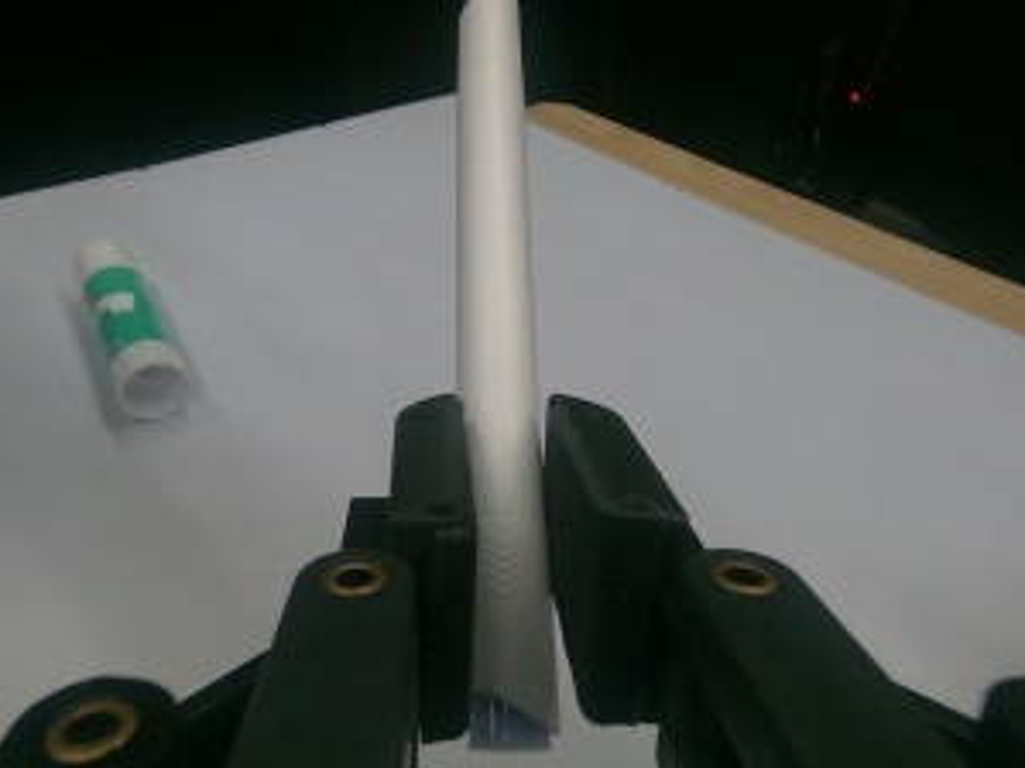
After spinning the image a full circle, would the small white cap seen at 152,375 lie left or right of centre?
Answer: left
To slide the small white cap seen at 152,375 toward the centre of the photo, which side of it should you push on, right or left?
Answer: left
